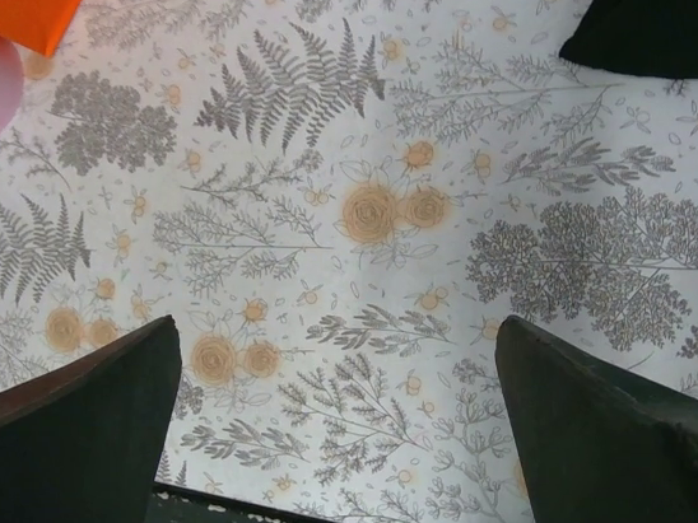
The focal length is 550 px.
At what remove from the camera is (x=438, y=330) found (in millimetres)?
398

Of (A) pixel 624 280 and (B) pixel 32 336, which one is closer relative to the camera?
(A) pixel 624 280

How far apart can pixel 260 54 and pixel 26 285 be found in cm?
29.4

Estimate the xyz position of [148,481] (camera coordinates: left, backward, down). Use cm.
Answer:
(4.6, -12.5, 5.0)

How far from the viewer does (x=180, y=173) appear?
1.475 ft

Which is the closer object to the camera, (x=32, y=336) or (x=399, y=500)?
(x=399, y=500)

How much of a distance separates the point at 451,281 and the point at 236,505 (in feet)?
0.81

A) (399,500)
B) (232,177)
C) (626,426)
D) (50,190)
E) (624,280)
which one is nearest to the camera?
(626,426)

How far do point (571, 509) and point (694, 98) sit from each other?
0.35m

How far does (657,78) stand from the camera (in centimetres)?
36.0

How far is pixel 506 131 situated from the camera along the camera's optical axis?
387 millimetres

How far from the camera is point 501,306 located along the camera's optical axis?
388 millimetres

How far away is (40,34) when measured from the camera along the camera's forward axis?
1.504ft

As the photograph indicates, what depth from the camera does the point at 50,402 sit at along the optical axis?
86mm

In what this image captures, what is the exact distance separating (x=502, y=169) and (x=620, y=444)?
32.3 centimetres

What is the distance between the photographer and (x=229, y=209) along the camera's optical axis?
1.440 feet

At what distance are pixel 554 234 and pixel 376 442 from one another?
0.646 feet

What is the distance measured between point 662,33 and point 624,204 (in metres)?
0.11

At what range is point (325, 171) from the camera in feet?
1.38

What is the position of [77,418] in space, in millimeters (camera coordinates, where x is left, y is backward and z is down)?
(46, -91, 26)

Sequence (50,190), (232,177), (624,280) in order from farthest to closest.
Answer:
(50,190)
(232,177)
(624,280)

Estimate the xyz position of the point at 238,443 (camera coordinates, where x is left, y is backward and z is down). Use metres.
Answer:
(0.088, -0.437, 0.145)

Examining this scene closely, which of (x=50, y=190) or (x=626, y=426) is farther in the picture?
(x=50, y=190)
